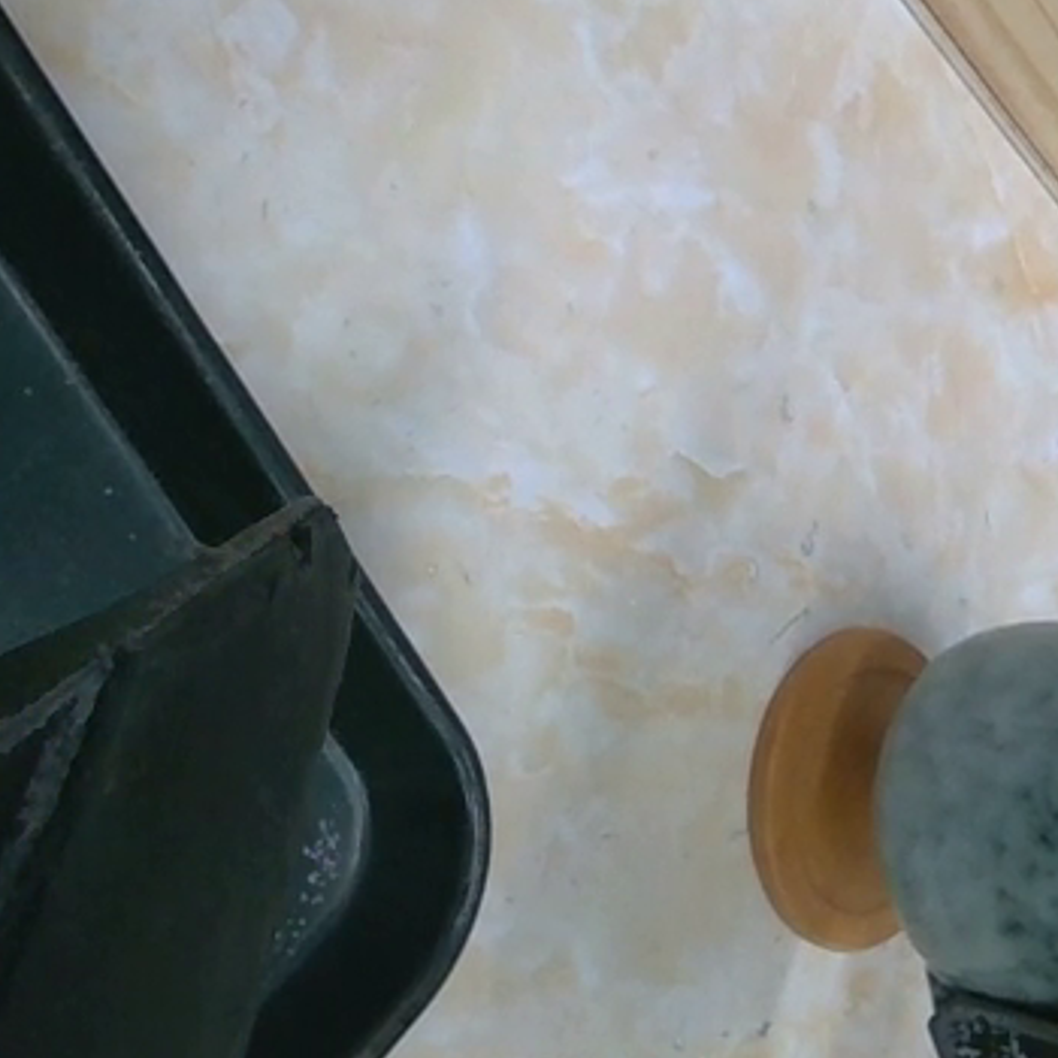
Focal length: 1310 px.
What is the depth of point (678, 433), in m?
0.34
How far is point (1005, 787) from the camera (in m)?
0.30
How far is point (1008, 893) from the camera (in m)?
0.29
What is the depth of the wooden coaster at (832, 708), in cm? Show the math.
Actual size ~ 8.6 cm
Opposite edges: (816, 945), (845, 629)
Size in the image = sqrt((845 - 816)**2 + (945 - 629)**2) = 317 px
Depth = focal length * actual size / size in the image = 1310 * 8.6 / 317 = 35.5 cm
